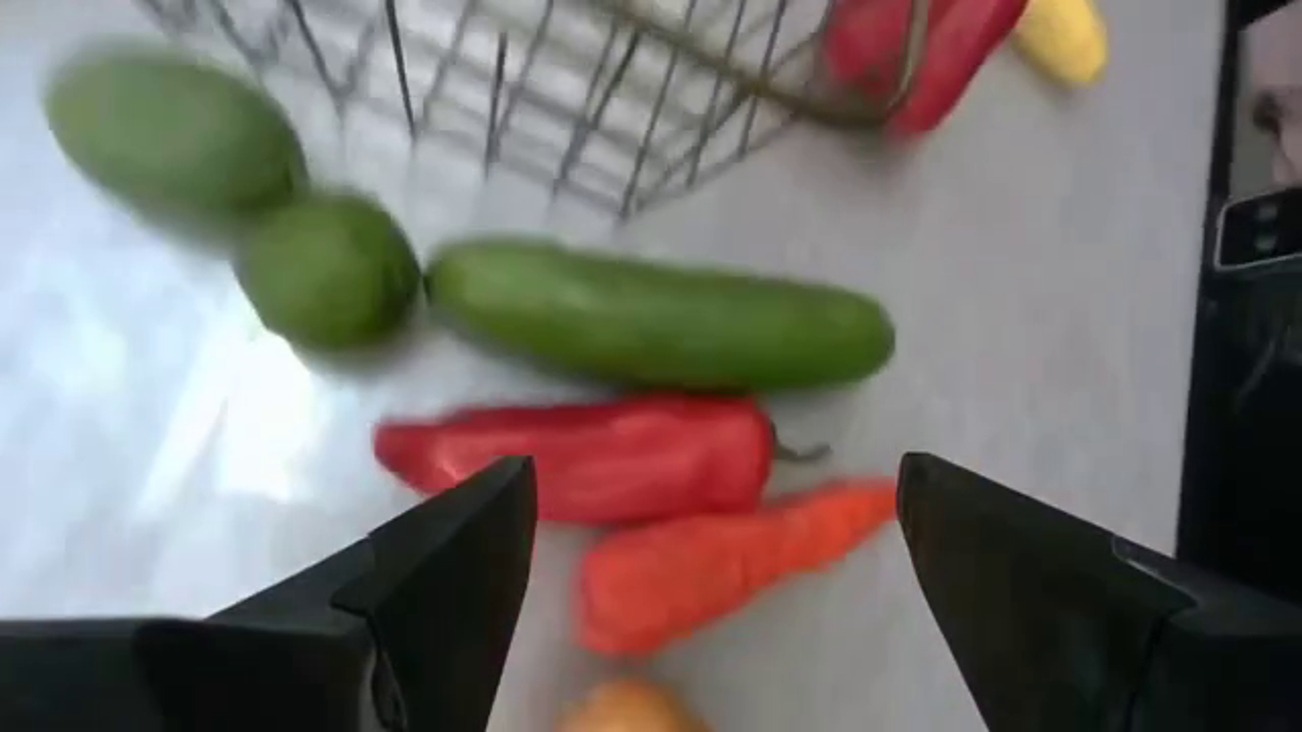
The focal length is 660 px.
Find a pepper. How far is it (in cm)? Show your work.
Location: (643, 458)
Endpoints: (594, 405), (603, 523)
Apparent size = √((603 − 594)² + (523 − 405)²) = 118 px
Real size ≈ 3.6 cm
Distance from the camera = focal length × real size ÷ apparent size = 660 × 3.6 ÷ 118 = 20.1 cm
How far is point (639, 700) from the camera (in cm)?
19.8
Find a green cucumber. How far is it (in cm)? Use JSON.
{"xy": [631, 322], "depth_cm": 19.6}
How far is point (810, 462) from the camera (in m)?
0.258
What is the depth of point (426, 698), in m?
0.068
